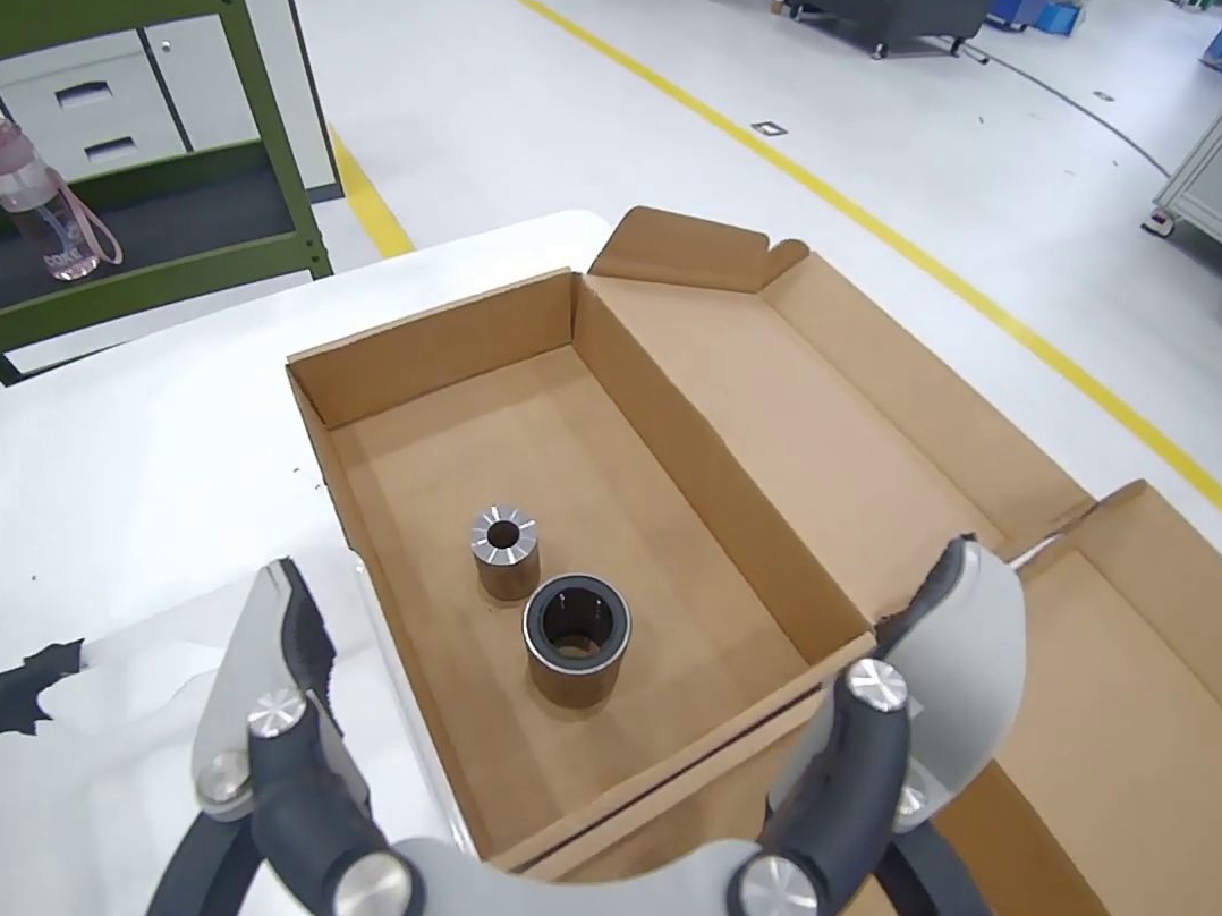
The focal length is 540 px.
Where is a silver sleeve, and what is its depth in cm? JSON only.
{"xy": [501, 554], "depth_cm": 29.0}
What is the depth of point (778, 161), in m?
1.812
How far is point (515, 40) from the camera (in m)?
2.260
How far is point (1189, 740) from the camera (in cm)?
27.5
